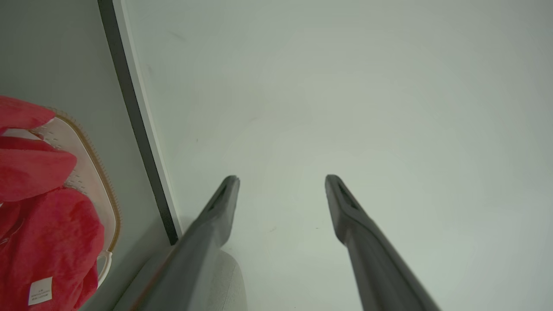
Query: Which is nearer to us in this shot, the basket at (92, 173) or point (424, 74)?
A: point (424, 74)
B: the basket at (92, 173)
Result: B
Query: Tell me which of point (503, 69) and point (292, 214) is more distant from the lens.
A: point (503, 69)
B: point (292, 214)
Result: B
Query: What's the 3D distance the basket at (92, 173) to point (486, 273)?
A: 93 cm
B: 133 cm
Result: B
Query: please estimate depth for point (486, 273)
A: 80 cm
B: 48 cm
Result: A
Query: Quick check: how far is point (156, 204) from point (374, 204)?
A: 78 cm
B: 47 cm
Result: A
